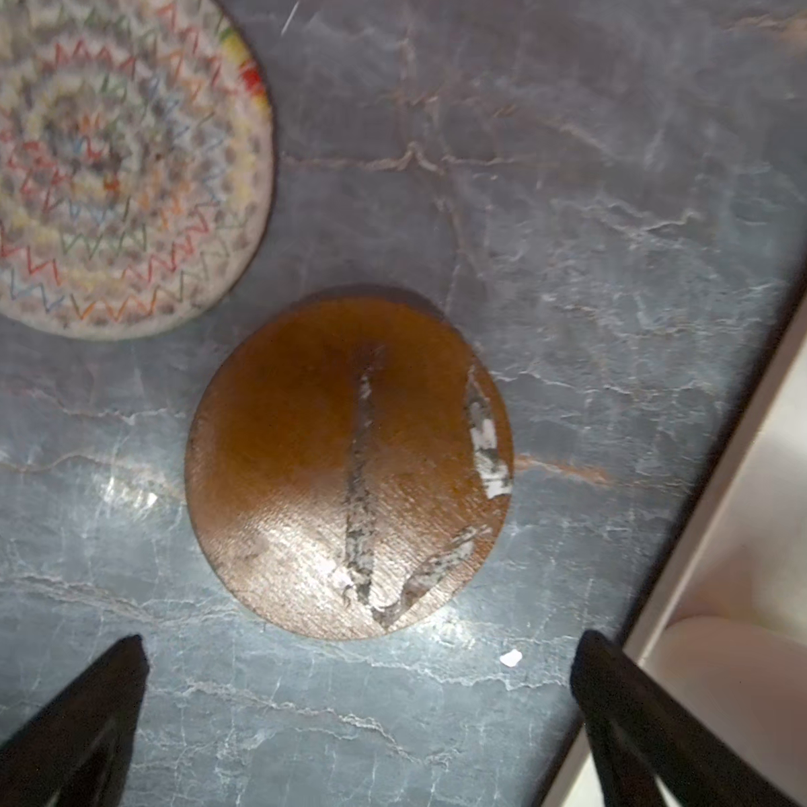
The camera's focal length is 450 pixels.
**If the gripper moved a little to the right in this view, would it get closer to the spiral disc at (68, 160)?
A) yes
B) no**
B

**A sideways reach starts at the scratched disc at (312, 448) and ends at the spiral disc at (68, 160). Which image direction is that, left or right?
A) right
B) left**
B

